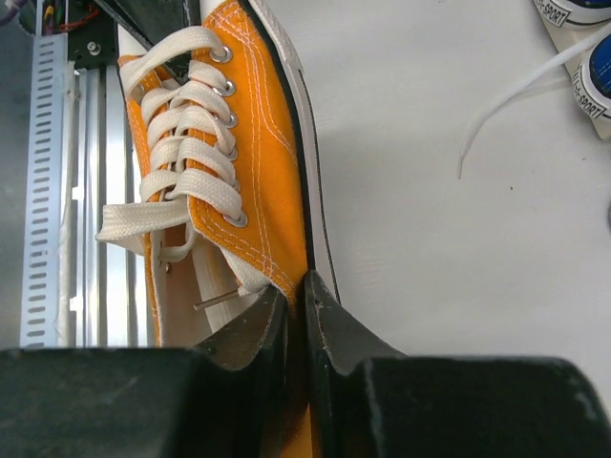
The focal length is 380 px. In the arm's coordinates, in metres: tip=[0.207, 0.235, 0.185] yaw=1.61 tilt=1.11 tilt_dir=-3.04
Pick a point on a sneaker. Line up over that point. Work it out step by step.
Sneaker: pixel (560, 16)
Going straight down, the gripper lands at: (323, 303)
Gap right in the picture: about 0.196 m
Gap up in the picture: about 0.224 m
Picture right, in the arm's axes = (cos(yaw), sin(yaw)) = (cos(1.61), sin(1.61)) = (-0.039, 0.999)
Picture up, in the arm's axes = (-sin(yaw), cos(yaw)) = (-0.999, -0.039)
Move = gap right * picture right + gap up * picture up = 0.196 * (-0.039, 0.999) + 0.224 * (-0.999, -0.039) = (-0.231, 0.187) m
New position = tip + move = (0.207, 0.235) + (-0.231, 0.187) = (-0.024, 0.422) m
Distance to move = sqrt((-0.231)^2 + 0.187^2) = 0.297 m
Lined up to begin with (within 0.02 m)? 0.297 >= 0.02, so no
